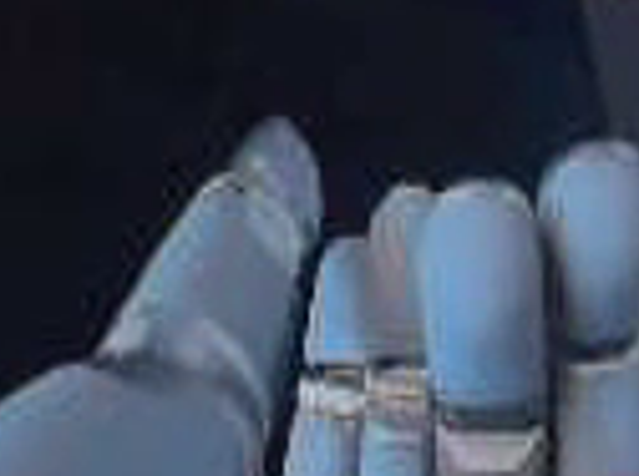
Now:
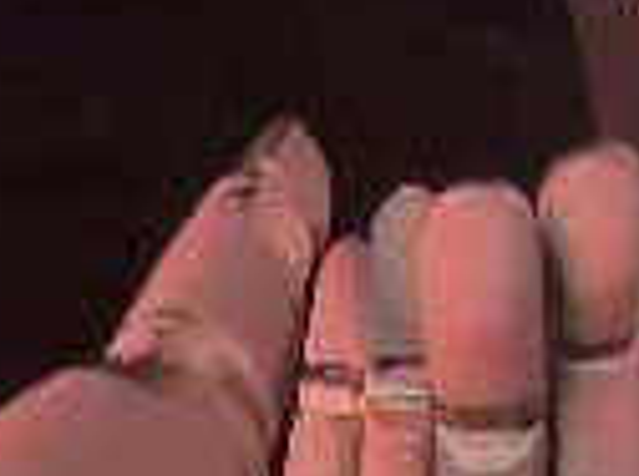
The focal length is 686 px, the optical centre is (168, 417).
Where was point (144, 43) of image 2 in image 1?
[162, 50]
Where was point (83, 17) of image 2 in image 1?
[101, 24]
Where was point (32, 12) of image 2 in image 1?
[51, 19]
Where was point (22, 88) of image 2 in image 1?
[41, 93]
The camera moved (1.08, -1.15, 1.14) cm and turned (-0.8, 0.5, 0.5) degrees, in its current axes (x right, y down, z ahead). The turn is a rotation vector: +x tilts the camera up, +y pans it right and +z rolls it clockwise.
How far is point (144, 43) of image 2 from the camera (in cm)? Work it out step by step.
Match in image 1: (162, 50)
Lens distortion: too large to triangulate
Depth ≈ 78.5 cm
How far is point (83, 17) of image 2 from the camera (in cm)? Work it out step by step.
Match in image 1: (101, 24)
Lens distortion: too large to triangulate
Depth ≈ 82.6 cm
